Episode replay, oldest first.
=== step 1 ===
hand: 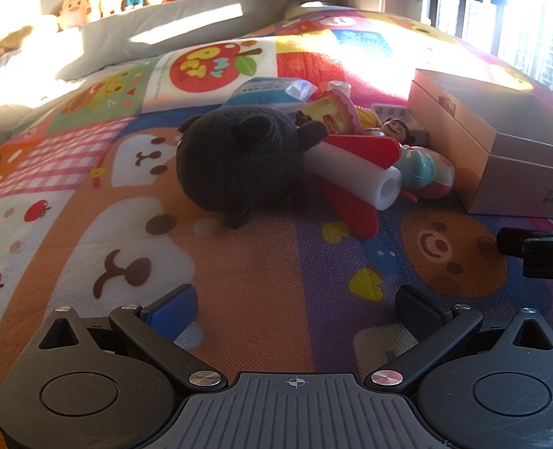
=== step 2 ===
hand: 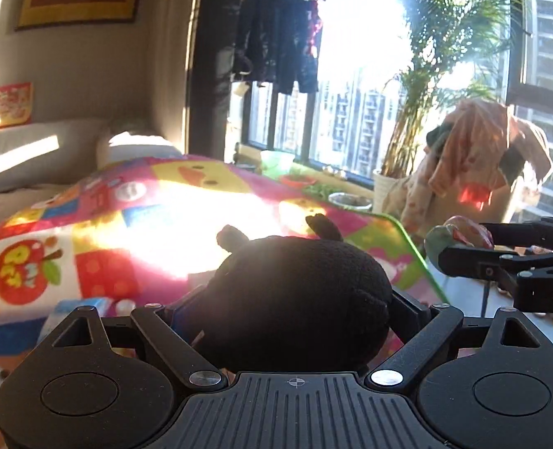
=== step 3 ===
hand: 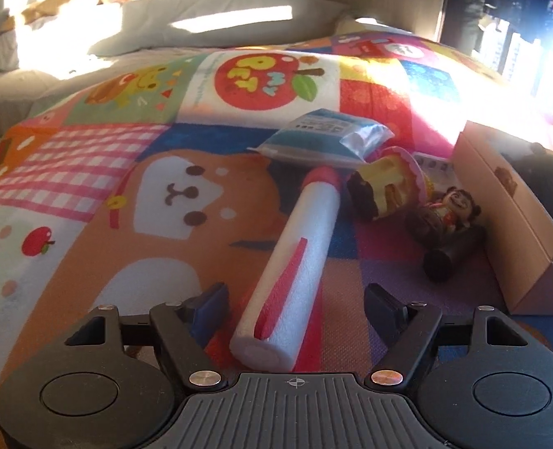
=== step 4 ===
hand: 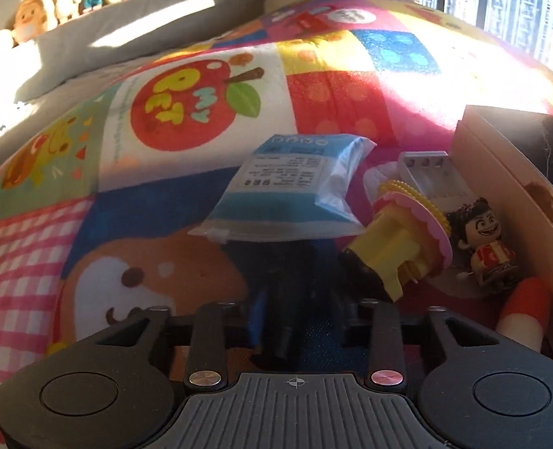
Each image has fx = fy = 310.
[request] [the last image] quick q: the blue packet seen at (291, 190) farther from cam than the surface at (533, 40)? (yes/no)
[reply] no
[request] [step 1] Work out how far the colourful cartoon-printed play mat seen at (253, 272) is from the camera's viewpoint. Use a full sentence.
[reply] Along the camera's viewing axis, the colourful cartoon-printed play mat seen at (253, 272) is 17.3 centimetres out.
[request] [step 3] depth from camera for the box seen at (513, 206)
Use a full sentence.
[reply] The range from the camera to the box seen at (513, 206) is 17.7 centimetres.
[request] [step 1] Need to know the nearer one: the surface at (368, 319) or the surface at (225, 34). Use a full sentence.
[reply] Between the surface at (225, 34) and the surface at (368, 319), the nearer to the camera turns out to be the surface at (368, 319).
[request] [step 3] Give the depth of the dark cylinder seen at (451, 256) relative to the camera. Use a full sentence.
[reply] The dark cylinder seen at (451, 256) sits 17.9 centimetres from the camera.
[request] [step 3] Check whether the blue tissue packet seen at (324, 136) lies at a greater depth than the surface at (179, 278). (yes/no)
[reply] yes
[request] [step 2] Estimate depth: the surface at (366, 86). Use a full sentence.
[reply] Along the camera's viewing axis, the surface at (366, 86) is 247.0 centimetres out.
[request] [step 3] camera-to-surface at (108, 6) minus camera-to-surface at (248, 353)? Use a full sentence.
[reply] The depth offset of the surface at (108, 6) relative to the surface at (248, 353) is 97.2 centimetres.
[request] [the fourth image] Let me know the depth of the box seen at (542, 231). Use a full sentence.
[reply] The box seen at (542, 231) appears at a camera distance of 13.3 centimetres.
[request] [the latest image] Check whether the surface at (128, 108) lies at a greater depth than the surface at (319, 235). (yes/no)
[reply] yes
